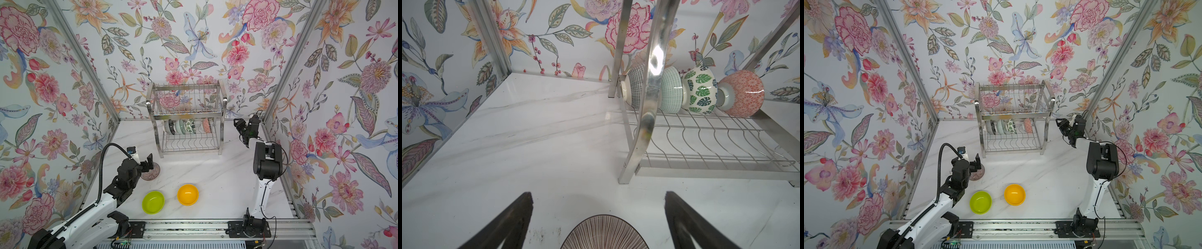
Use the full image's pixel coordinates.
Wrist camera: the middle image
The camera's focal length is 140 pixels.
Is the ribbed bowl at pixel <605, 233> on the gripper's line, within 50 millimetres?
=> No.
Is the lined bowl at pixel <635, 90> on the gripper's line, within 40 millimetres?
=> No.
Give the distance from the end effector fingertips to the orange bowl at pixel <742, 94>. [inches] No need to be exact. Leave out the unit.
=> 17
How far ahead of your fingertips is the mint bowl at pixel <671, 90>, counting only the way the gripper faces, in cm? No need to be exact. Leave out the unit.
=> 25
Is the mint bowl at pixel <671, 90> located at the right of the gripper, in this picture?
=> Yes.
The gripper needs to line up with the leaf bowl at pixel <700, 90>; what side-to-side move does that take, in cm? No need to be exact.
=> right: 24
